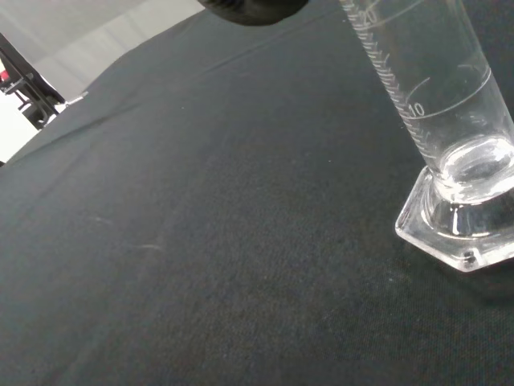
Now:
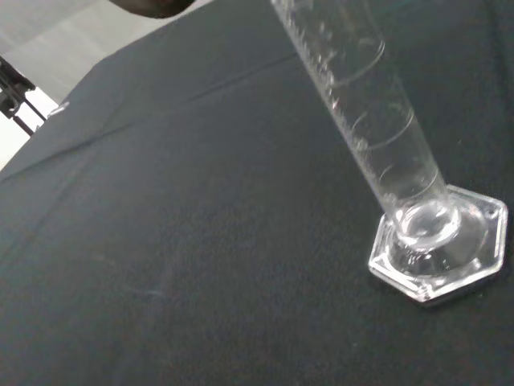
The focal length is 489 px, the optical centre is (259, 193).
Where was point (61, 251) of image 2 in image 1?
[59, 216]
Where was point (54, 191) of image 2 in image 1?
[61, 166]
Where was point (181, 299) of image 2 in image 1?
[179, 250]
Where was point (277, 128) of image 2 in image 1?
[296, 86]
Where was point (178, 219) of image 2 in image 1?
[183, 177]
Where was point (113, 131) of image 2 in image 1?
[127, 109]
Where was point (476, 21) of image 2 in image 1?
out of view
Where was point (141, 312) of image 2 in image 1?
[134, 265]
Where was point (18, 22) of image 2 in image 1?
[49, 31]
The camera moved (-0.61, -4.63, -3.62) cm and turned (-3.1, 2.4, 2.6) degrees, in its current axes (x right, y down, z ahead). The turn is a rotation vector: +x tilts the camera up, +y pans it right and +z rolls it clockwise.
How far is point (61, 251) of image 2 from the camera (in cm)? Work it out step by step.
In image 1: (59, 216)
Lens distortion: small
Corrected for the turn = (59, 216) rotated by (3.1, -2.4, -2.6) degrees = (36, 199)
Shift in y = 199 - 251 = -52 px
Pixels from centre = 199 - 193 = 6 px
Depth = (focal length · move down - pixels from centre · move ahead) / shift = (489 · (-4.63) - 6 · (-3.62)) / (-52) = (-2264.07 - (-21.72)) / (-52) = -2242.35 / (-52) = 43.1 cm
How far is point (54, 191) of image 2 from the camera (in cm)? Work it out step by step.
In image 1: (61, 166)
Lens distortion: small
Corrected for the turn = (61, 166) rotated by (3.1, -2.4, -2.6) degrees = (34, 148)
Shift in y = 148 - 191 = -43 px
Pixels from centre = 148 - 193 = -45 px
Depth = (focal length · move down - pixels from centre · move ahead) / shift = (489 · (-4.63) - (-45) · (-3.62)) / (-43) = (-2264.07 - 162.9) / (-43) = -2426.97 / (-43) = 56.4 cm
